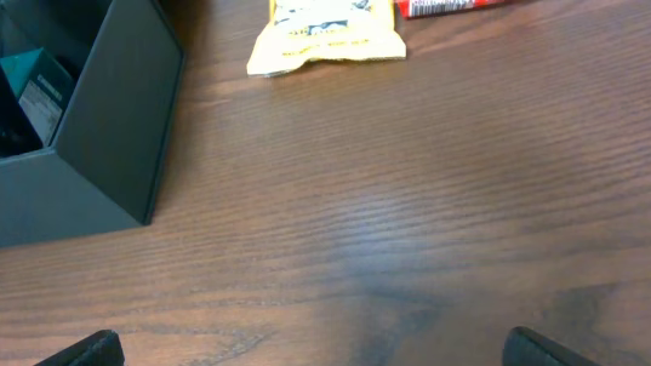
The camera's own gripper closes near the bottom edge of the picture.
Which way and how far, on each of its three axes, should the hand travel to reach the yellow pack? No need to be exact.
0.01 m to the right, 0.08 m up and 0.23 m forward
